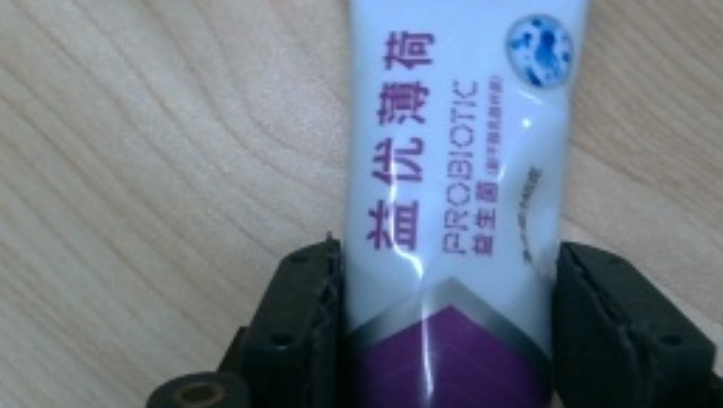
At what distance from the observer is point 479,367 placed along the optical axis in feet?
0.254

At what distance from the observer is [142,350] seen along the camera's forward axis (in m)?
0.112

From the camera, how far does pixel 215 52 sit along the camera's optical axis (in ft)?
0.405

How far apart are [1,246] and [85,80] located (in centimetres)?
3.5

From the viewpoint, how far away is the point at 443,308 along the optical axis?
79 mm

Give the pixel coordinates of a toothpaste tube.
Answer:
(457, 198)

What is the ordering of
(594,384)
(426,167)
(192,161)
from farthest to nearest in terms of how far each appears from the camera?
(192,161), (426,167), (594,384)

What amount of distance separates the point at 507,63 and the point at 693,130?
4.2 centimetres

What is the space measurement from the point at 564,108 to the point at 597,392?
0.164 feet

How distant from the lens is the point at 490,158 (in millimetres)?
97

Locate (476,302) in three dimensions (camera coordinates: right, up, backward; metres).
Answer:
(0.015, -0.013, -0.079)

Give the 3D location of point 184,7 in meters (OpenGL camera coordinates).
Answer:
(-0.035, 0.038, -0.126)

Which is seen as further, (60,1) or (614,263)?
(60,1)

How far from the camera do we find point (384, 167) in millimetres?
98

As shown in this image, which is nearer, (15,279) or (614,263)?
(614,263)

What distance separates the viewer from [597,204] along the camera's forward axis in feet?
0.368

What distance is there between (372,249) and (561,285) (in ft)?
0.090

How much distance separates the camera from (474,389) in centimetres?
7.7
